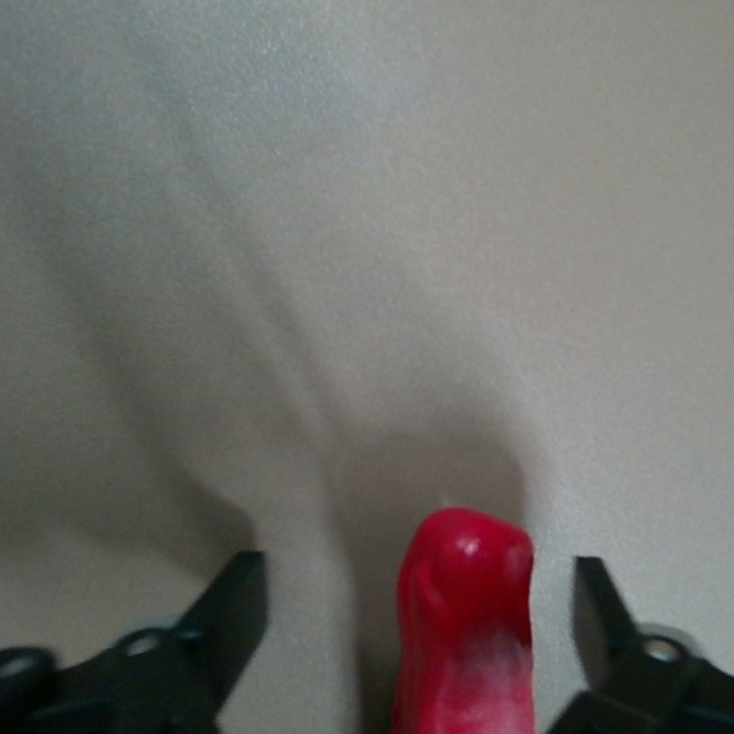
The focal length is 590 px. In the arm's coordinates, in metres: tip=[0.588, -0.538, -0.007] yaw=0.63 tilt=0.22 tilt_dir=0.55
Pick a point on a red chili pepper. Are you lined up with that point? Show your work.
Red chili pepper: at (464, 580)
Going straight down, the gripper lands at: (420, 597)
Gap right in the image: about 0.002 m
Gap up in the image: about 0.025 m
Image right, in the arm's axes = (cos(yaw), sin(yaw)) = (cos(0.63), sin(0.63)) = (0.808, 0.589)
Image up, in the arm's axes = (-sin(yaw), cos(yaw)) = (-0.589, 0.808)
Move = gap right * image right + gap up * image up = 0.002 * (0.808, 0.589) + 0.025 * (-0.589, 0.808) = (-0.013, 0.021) m
Goal = tip + move = (0.588, -0.538) + (-0.013, 0.021) = (0.575, -0.517) m
Distance to move = sqrt((-0.013)^2 + 0.021^2) = 0.025 m
Lined up (within 0.02 m)? 0.025 >= 0.02, so no
